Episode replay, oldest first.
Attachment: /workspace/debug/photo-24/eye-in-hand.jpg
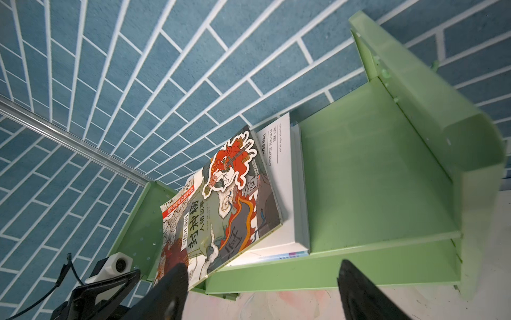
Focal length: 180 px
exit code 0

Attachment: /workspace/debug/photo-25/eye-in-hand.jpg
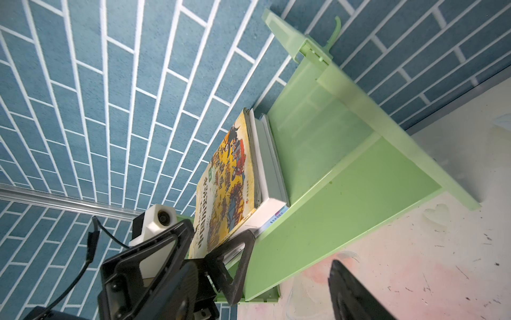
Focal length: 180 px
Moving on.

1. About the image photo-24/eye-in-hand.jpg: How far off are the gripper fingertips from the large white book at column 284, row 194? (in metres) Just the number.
0.103
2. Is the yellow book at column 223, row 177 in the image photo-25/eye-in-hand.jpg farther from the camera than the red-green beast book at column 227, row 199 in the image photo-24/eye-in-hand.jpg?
Yep.
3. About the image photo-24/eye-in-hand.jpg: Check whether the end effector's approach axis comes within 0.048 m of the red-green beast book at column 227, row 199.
Nope.
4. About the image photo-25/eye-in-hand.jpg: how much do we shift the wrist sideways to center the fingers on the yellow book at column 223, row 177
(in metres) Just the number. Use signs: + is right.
-0.059
